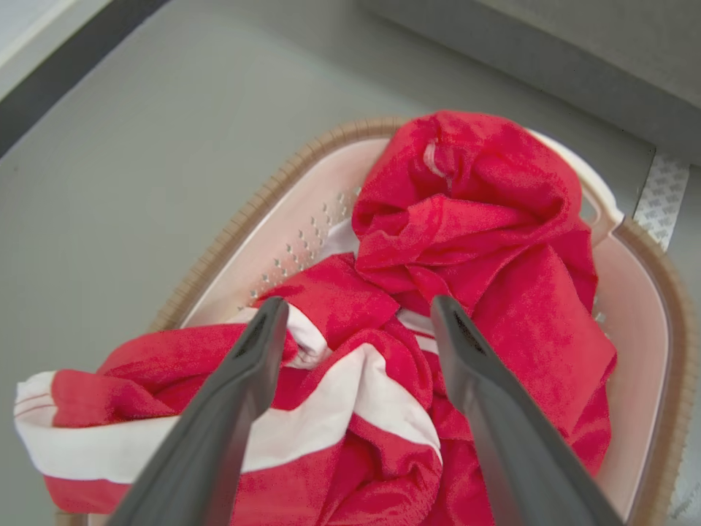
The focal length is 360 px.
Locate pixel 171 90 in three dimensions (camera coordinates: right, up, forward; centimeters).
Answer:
(-21.2, 20.4, 42.6)

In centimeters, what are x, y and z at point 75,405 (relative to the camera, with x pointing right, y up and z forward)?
(-12.4, -6.4, 15.5)

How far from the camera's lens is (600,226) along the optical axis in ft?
0.61

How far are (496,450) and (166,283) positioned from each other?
34.2 centimetres

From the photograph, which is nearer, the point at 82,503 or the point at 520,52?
the point at 82,503

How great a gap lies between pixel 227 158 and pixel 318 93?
0.13m

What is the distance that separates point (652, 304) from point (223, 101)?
44.0cm

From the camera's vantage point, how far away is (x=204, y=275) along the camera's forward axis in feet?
0.65

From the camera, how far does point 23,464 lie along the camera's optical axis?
0.928 feet

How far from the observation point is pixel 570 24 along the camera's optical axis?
0.902 ft

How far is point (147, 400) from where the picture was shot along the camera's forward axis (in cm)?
16.5

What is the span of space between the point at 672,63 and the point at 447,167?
223 millimetres

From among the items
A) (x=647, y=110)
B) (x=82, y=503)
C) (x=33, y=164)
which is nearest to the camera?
(x=82, y=503)

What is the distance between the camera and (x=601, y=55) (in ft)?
0.92

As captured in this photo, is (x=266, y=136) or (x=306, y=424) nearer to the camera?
(x=306, y=424)

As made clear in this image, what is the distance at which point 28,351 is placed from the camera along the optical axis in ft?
1.04

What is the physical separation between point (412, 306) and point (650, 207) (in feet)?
1.03

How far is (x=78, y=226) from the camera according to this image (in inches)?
14.32

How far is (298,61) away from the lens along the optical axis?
17.35 inches

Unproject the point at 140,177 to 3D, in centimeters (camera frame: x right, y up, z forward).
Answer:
(-22.5, 9.1, 38.3)

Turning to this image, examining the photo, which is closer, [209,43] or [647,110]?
[647,110]

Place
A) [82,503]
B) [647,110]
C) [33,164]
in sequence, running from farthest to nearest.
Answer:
[33,164] → [647,110] → [82,503]

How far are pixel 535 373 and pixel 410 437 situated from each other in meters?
0.07
